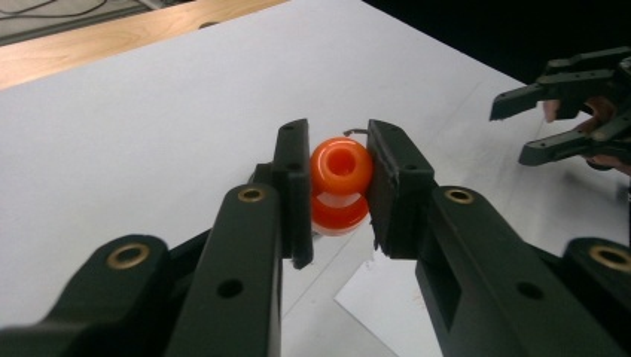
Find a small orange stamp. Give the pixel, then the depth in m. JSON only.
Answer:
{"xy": [341, 174], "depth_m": 0.105}

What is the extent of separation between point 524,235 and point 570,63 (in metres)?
0.152

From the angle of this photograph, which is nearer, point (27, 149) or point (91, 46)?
point (27, 149)

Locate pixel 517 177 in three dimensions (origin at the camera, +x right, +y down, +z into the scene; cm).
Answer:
(20.7, -0.1, 33.1)

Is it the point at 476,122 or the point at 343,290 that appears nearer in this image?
the point at 343,290

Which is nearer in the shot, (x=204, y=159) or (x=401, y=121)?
(x=204, y=159)

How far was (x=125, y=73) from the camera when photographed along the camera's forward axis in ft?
1.003

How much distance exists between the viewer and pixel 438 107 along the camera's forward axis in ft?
1.256

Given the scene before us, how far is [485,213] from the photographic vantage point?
0.232 ft

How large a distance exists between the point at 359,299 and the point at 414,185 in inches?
6.03

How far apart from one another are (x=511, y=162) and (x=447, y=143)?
73 millimetres

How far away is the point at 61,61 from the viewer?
0.323 metres

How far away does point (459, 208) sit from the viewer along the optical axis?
0.236ft

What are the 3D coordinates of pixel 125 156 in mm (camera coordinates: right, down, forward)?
(-146, -17, 247)

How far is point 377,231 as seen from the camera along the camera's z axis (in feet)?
0.314

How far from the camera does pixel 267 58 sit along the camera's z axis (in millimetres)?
374

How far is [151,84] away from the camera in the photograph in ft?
0.999

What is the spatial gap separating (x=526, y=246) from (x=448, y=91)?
39.6 centimetres
